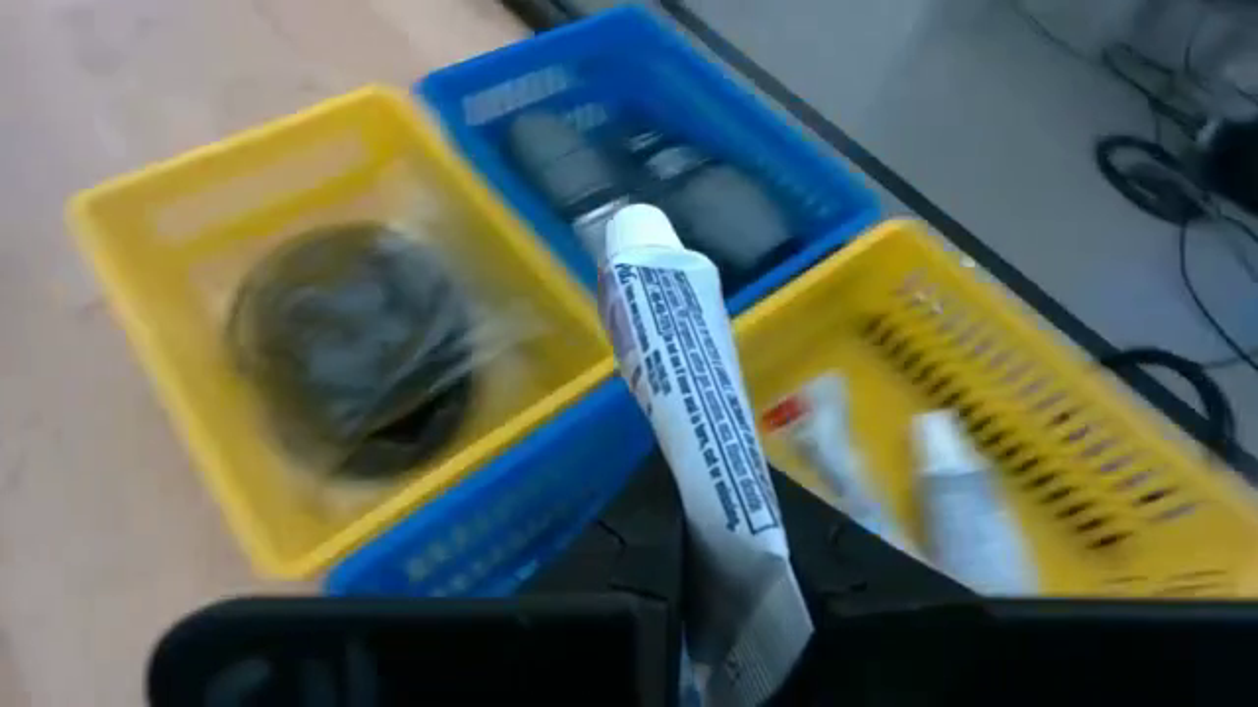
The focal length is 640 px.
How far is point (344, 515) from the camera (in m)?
0.206
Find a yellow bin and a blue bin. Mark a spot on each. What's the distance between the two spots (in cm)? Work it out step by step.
Yellow bin: at (173, 309), depth ≈ 21.2 cm
Blue bin: at (629, 158), depth ≈ 27.5 cm
Difference in the image plane ≈ 16.8 cm
Depth difference = 27.5 - 21.2 = 6.3 cm
Distance = √(difference in the image plane² + depth difference²) = √(16.8² + 6.3²) = 17.9 cm
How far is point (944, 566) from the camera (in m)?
0.204
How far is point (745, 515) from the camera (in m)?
0.073
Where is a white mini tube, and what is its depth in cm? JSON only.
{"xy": [679, 374], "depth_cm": 7.7}
